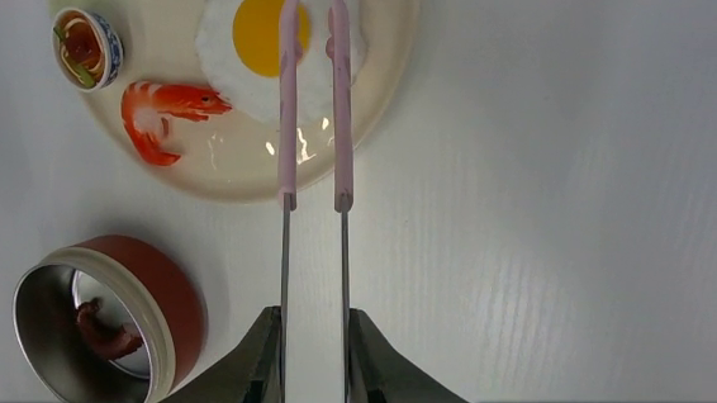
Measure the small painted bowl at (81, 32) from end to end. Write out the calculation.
Real span: about 4.3 cm
Opposite edges: (67, 8), (105, 85)
Span in the image = sqrt((105 - 67)^2 + (85 - 8)^2) = 86 px
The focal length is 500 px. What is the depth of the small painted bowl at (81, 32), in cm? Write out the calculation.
Distance = focal length * real span / span in the image = 500 * 4.3 / 86 = 25.0 cm
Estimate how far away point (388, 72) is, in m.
0.225
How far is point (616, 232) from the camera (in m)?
0.222
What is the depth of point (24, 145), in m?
0.338
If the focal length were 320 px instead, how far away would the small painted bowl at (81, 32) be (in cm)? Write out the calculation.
Distance = focal length * real span / span in the image = 320 * 4.3 / 86 = 16.0 cm
